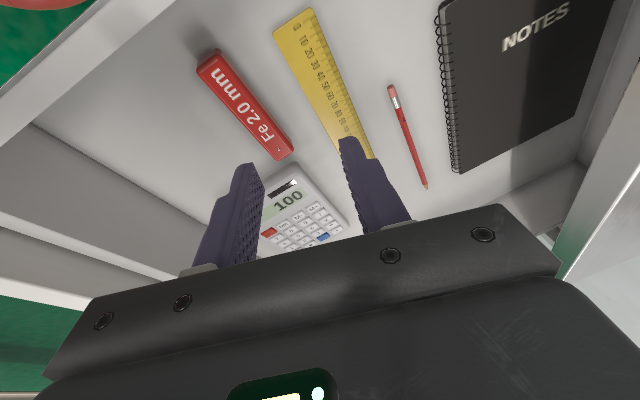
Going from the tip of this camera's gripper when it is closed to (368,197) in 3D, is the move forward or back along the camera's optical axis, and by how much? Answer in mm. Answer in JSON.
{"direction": "back", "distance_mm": 54}

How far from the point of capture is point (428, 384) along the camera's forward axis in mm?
39

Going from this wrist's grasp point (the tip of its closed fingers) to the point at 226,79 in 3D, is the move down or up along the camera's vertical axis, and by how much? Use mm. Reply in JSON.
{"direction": "up", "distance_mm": 66}

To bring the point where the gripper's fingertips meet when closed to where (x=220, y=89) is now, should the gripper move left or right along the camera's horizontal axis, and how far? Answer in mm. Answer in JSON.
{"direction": "left", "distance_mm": 60}

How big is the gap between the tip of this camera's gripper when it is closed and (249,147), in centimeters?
12.0

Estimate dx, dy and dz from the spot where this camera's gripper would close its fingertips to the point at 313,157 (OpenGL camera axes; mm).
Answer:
(5, 26, -131)

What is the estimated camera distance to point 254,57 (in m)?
0.200

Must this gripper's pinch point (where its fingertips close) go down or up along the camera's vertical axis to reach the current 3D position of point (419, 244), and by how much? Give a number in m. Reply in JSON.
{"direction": "down", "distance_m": 0.030}

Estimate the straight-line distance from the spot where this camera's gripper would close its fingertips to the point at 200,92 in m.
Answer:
0.119

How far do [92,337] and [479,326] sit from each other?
0.270ft

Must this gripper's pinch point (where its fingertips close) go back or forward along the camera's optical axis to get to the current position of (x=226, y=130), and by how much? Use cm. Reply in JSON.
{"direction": "forward", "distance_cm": 8.4}

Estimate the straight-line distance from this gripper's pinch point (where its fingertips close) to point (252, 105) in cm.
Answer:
8.6

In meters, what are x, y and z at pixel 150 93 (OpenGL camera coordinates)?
(-0.128, 0.080, -0.199)

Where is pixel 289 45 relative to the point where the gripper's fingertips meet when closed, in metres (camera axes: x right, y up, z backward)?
(-0.011, 0.096, -0.047)

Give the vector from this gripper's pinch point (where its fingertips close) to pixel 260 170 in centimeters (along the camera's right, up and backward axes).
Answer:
(-5.0, 1.1, -12.5)

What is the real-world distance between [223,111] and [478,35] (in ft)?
0.731

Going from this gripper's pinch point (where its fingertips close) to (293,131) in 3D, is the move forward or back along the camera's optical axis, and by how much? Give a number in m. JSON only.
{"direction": "forward", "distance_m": 0.102}

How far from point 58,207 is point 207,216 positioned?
13.2 centimetres

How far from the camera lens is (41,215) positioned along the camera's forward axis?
16.9 cm

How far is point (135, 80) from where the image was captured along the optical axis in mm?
190
